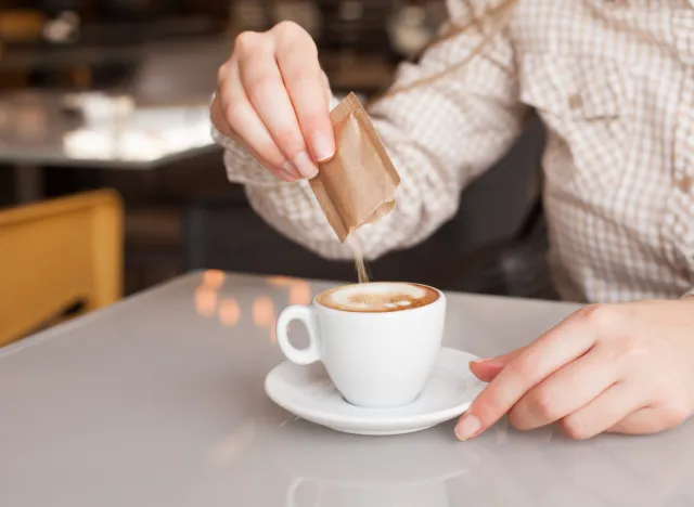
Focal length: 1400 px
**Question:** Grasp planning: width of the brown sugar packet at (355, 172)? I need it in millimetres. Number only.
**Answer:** 52

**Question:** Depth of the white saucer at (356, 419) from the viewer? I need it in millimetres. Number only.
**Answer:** 838

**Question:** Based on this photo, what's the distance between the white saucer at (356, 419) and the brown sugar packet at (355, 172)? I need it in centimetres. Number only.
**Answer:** 17.2

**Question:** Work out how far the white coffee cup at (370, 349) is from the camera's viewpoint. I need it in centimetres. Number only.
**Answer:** 87.0

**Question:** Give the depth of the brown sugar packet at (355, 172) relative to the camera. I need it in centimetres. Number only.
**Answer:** 91.8

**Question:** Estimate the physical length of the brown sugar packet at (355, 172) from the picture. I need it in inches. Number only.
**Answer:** 3.8

